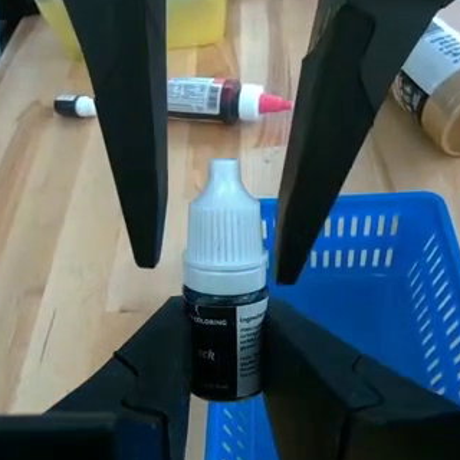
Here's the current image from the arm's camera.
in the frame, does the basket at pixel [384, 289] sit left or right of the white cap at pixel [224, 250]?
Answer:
Right
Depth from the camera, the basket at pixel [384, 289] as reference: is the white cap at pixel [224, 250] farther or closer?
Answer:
Closer
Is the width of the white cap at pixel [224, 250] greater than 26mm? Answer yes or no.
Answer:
No
